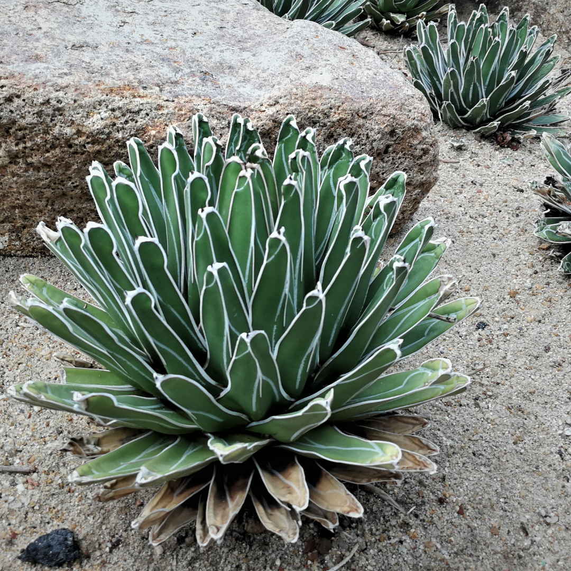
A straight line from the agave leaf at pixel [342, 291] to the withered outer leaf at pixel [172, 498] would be 0.256 m long.
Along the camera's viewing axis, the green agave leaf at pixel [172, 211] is 0.852 m out.
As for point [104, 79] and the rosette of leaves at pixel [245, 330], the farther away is point [104, 79].
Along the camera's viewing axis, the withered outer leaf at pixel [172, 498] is 0.771 m out.
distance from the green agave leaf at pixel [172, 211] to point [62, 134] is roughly 0.319 m
